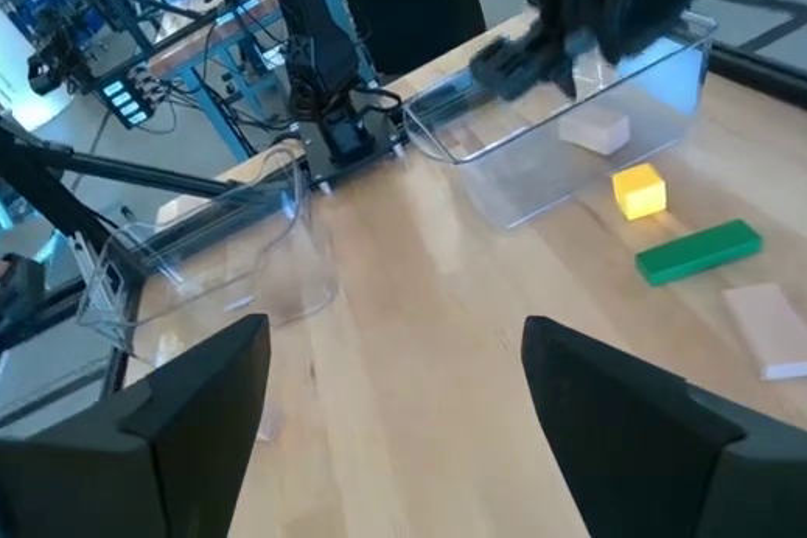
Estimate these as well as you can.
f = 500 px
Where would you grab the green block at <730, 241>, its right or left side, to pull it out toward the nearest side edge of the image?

right

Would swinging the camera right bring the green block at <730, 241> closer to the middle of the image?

yes

